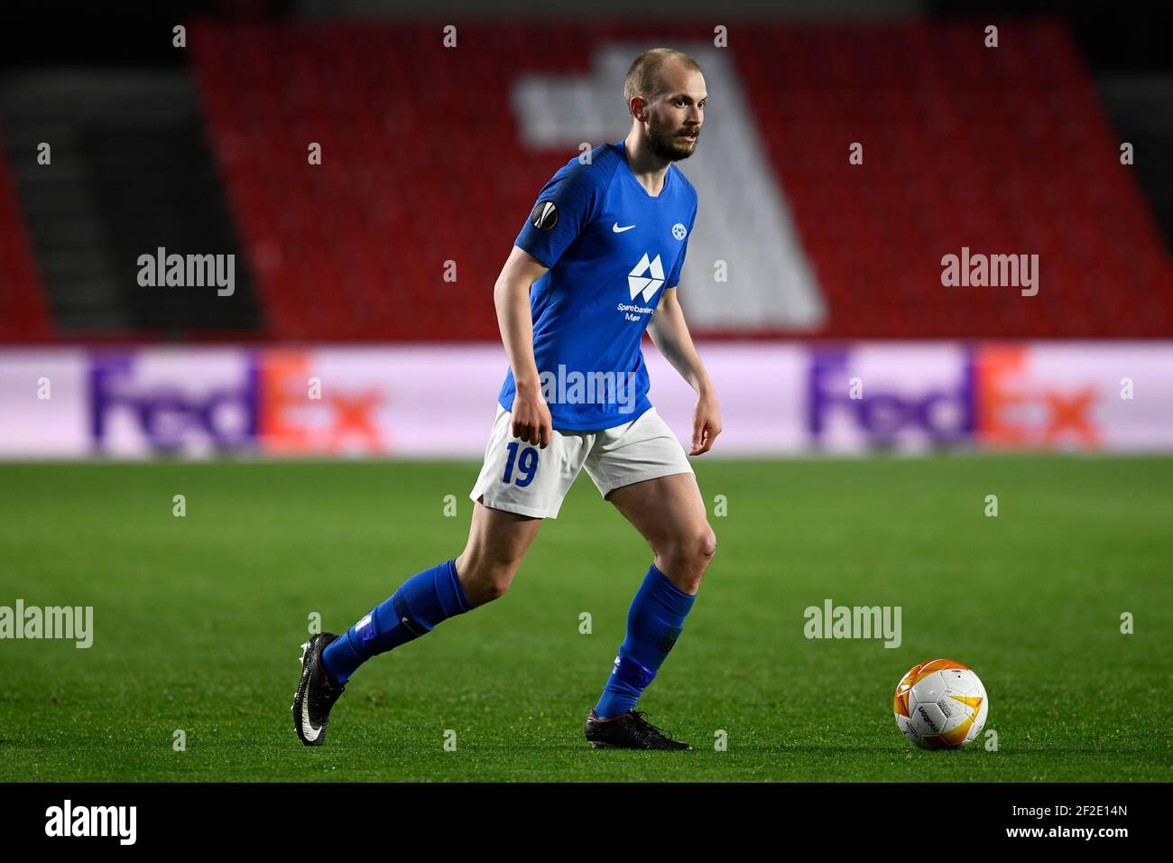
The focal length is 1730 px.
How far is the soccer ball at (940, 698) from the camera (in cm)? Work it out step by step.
Edge pixels: (892, 704), (988, 704)
True span ≈ 30.1 cm
Apparent span = 988 - 892 = 96 px
Depth = focal length × true span / apparent span = 1730 × 30.1 / 96 = 542.4 cm
